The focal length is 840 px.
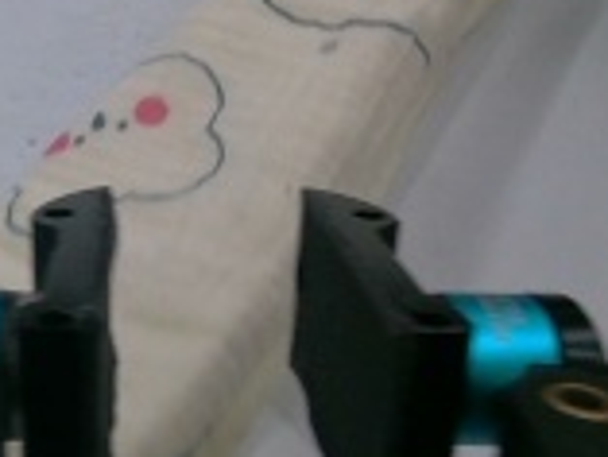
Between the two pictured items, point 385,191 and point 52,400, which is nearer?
point 52,400

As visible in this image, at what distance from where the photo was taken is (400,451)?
79mm

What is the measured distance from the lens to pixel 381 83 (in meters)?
0.200

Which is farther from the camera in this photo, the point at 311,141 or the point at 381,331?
the point at 311,141

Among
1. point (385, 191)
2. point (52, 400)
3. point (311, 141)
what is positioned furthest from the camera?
point (385, 191)

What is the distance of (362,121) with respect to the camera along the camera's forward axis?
0.635 ft

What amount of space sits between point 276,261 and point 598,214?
0.099m

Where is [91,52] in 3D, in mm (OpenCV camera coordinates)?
(-63, -52, 242)

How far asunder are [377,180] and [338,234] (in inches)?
4.32

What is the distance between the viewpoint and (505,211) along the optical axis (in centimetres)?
22.3

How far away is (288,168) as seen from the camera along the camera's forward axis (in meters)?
0.177

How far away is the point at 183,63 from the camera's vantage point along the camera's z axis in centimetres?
19.6

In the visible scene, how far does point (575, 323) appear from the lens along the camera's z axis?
0.085m

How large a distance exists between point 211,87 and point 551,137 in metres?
0.098

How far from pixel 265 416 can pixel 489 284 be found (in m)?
0.064

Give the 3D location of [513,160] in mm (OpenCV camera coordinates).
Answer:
(52, -18, 234)

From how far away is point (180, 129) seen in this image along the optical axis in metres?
0.183

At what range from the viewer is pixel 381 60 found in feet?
0.660

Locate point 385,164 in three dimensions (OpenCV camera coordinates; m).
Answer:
(0.018, -0.015, 0.208)

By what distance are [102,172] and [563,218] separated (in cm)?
11.5

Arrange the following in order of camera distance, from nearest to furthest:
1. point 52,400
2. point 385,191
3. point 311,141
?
point 52,400
point 311,141
point 385,191

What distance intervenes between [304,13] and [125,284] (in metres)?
0.088
